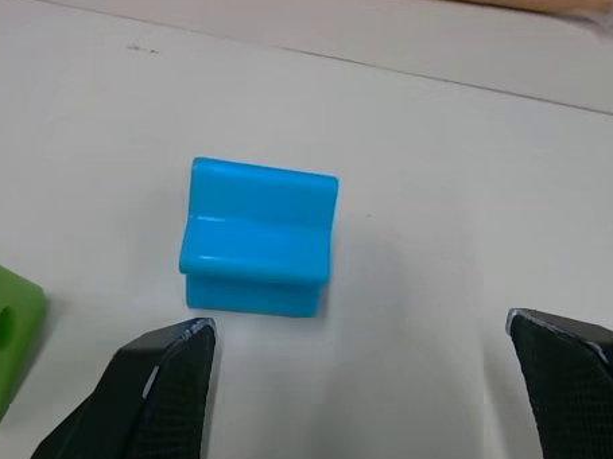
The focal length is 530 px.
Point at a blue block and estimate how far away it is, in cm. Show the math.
Pixel: (259, 232)
Edges: (186, 231), (329, 250)
Span in the image = √((329 − 186)² + (250 − 231)²) = 144 px
True span ≈ 3.1 cm
Depth = focal length × true span ÷ span in the image = 530 × 3.1 ÷ 144 = 11.4 cm
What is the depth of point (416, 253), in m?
0.150
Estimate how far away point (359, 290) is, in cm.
13.8
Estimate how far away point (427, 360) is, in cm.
12.6
